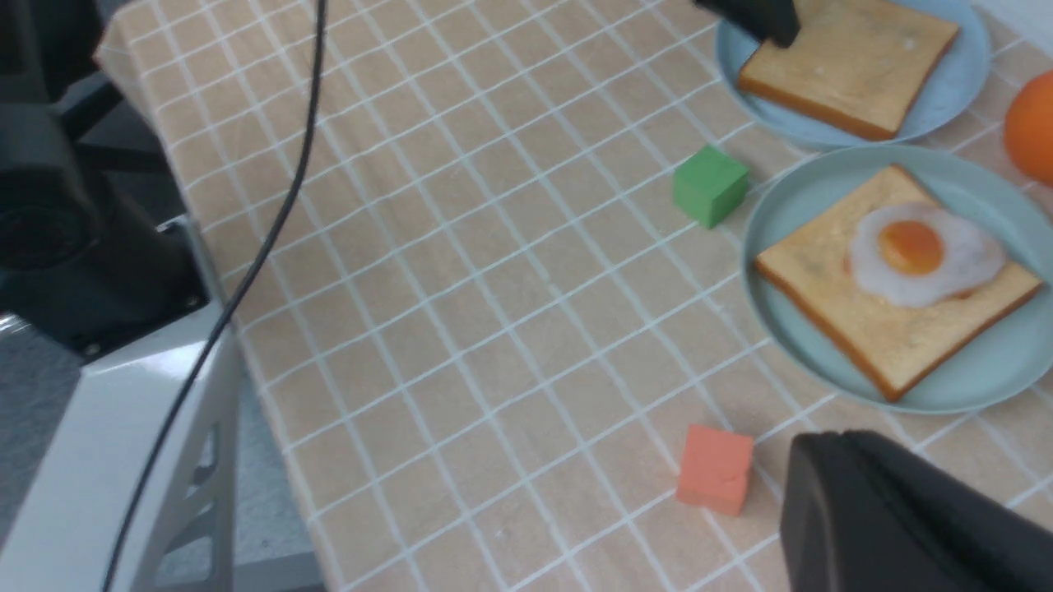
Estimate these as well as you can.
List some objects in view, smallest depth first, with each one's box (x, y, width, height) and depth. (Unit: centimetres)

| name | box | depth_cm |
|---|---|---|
| red cube | [675, 425, 79, 91] | 39.5 |
| bread slice | [755, 165, 287, 237] | 42.9 |
| round plate | [741, 146, 312, 268] | 43.1 |
| fried egg | [848, 203, 158, 105] | 44.2 |
| green cube | [673, 146, 76, 83] | 48.0 |
| bread slice | [738, 0, 221, 141] | 51.2 |
| round plate | [716, 0, 275, 150] | 52.7 |

